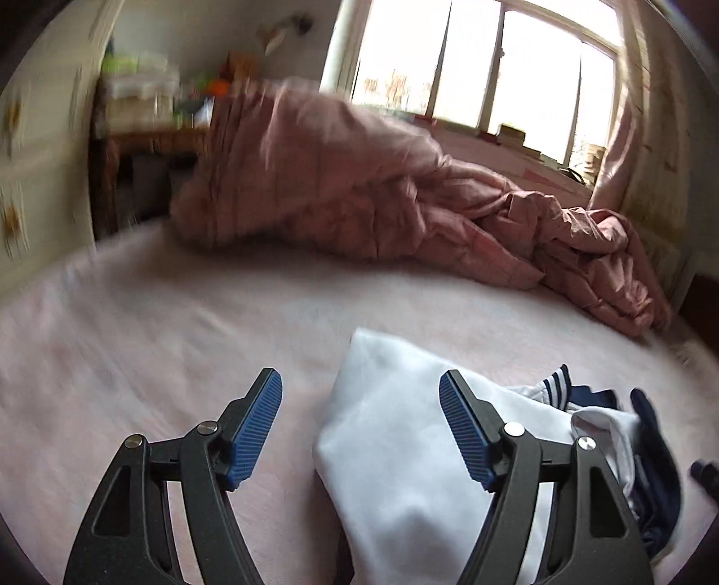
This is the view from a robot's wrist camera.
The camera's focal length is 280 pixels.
| depth at pixel (x=158, y=192) | 1.001 m |
| depth to pixel (x=487, y=107) | 0.976 m |
| real distance pixel (x=487, y=107) to pixel (x=235, y=445) | 1.478 m |
